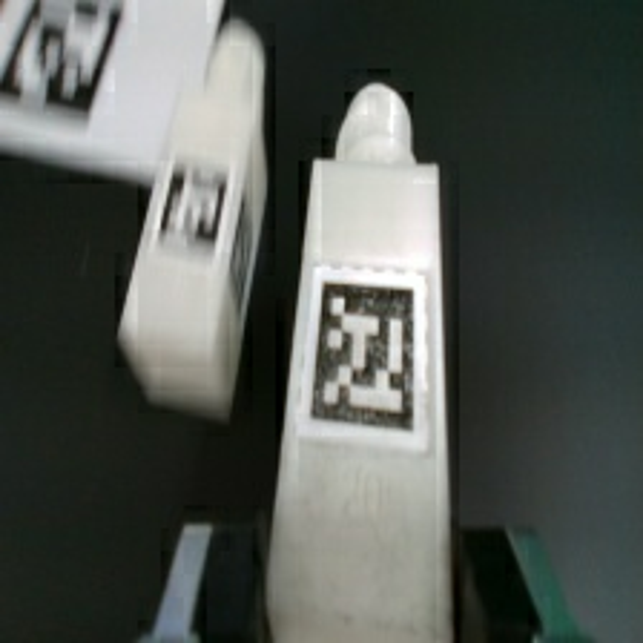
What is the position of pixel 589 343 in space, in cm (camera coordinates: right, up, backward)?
(10.0, -0.6, -17.2)

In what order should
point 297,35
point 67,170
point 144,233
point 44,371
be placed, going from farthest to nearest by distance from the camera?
point 297,35 → point 67,170 → point 44,371 → point 144,233

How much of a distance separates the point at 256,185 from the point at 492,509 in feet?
0.352

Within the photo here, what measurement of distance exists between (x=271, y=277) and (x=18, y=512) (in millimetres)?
98

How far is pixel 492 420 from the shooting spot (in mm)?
165

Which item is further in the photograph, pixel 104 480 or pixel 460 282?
pixel 460 282

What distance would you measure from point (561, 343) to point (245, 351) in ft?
0.392

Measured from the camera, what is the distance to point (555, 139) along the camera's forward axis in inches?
7.80

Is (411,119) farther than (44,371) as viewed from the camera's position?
Yes

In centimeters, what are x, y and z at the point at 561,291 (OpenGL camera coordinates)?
(9.2, 0.6, -17.8)

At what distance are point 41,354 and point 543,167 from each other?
20.5cm

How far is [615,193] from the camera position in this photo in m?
0.191

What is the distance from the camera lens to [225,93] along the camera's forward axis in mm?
167

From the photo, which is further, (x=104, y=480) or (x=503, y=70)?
(x=503, y=70)

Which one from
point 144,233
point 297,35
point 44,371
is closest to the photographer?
point 144,233

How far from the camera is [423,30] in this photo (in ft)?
0.707

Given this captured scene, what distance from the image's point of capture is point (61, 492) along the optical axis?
15.7 centimetres

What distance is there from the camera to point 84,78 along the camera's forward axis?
205mm

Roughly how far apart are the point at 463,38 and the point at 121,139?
0.514 ft

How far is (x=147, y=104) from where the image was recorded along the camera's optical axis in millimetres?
201

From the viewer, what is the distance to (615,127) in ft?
0.657

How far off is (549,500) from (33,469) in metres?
0.180

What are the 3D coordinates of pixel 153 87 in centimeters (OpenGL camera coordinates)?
(-7.7, 5.8, -20.4)
